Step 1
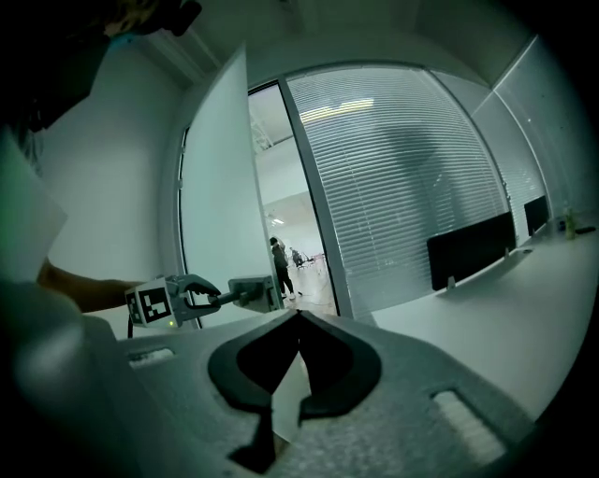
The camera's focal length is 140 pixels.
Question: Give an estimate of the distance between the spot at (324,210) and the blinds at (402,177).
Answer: 41.3 centimetres

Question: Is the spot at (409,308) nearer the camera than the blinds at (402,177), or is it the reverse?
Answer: the spot at (409,308)

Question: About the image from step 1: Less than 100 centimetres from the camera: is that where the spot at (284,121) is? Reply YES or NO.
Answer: NO

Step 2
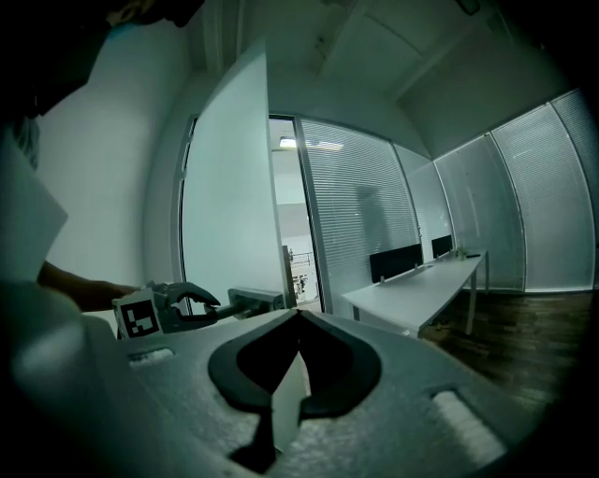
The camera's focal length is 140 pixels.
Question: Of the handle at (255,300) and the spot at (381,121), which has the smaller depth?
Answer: the handle at (255,300)

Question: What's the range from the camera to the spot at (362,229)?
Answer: 111.6 centimetres

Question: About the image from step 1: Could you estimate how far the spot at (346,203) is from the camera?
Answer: 59.8 centimetres

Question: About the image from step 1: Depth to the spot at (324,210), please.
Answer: 60.7 centimetres

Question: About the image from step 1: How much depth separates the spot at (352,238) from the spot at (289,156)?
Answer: 193.7 centimetres

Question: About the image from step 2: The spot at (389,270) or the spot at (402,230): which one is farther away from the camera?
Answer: the spot at (402,230)

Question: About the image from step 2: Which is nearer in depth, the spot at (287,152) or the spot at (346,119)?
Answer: the spot at (346,119)

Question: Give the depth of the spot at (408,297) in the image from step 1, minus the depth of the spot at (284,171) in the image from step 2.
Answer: -233.1 centimetres

